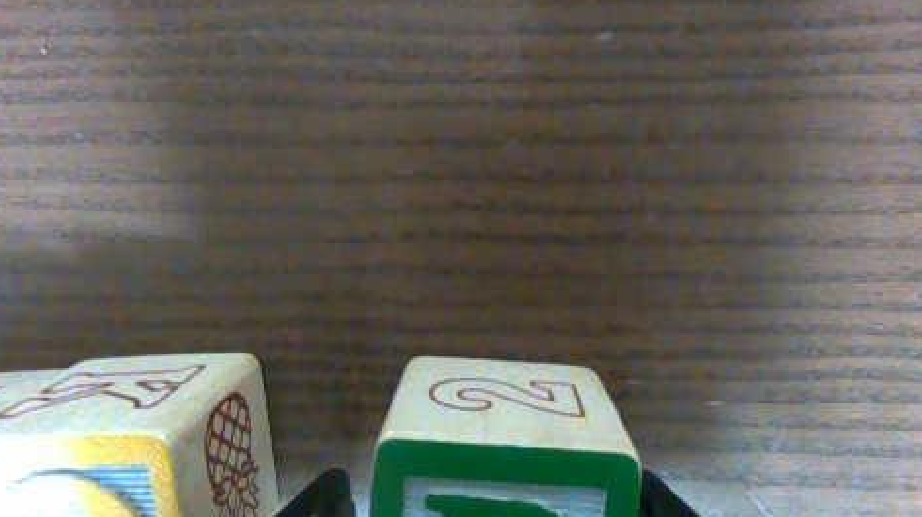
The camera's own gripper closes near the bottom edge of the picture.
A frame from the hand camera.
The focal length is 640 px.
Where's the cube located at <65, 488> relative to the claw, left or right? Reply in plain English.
The cube located at <65, 488> lies to the gripper's left.
